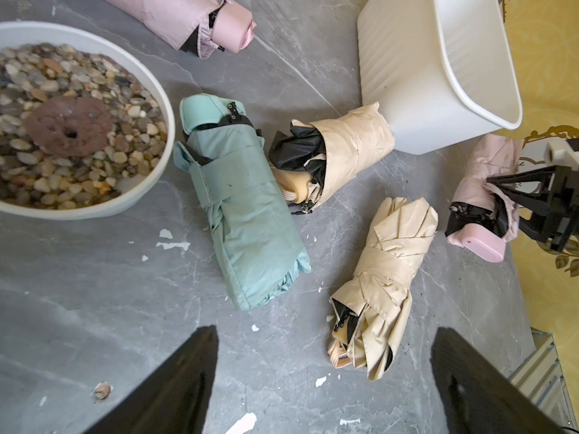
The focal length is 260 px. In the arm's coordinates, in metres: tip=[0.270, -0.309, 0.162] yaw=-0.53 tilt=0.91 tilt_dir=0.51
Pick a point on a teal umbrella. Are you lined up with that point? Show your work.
Teal umbrella: at (259, 246)
Going straight down, the gripper lands at: (235, 308)
Error right in the image ≈ 0.011 m
Error up in the image ≈ 0.042 m
Image right, in the arm's axes = (cos(yaw), sin(yaw)) = (cos(-0.53), sin(-0.53)) = (0.863, -0.506)
Image up, in the arm's axes = (-sin(yaw), cos(yaw)) = (0.506, 0.863)
Move = error right * image right + error up * image up = 0.011 * (0.863, -0.506) + 0.042 * (0.506, 0.863) = (0.031, 0.031) m
Target = tip + move = (0.270, -0.309) + (0.031, 0.031) = (0.301, -0.278) m
Distance to move = sqrt(0.031^2 + 0.031^2) = 0.044 m
Lined up (within 0.02 m)? 0.044 >= 0.02, so no
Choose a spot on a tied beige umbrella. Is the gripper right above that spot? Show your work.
Tied beige umbrella: at (372, 303)
Going straight down, the gripper lands at: (235, 308)
Error right in the image ≈ 0.128 m
Error up in the image ≈ -0.001 m
Image right, in the arm's axes = (cos(yaw), sin(yaw)) = (cos(-0.53), sin(-0.53)) = (0.863, -0.506)
Image up, in the arm's axes = (-sin(yaw), cos(yaw)) = (0.506, 0.863)
Move = error right * image right + error up * image up = 0.128 * (0.863, -0.506) + (-0.001) * (0.506, 0.863) = (0.110, -0.066) m
Target = tip + move = (0.270, -0.309) + (0.110, -0.066) = (0.380, -0.375) m
Distance to move = sqrt(0.110^2 + (-0.066)^2) = 0.128 m
Lined up (within 0.02 m)? 0.128 >= 0.02, so no
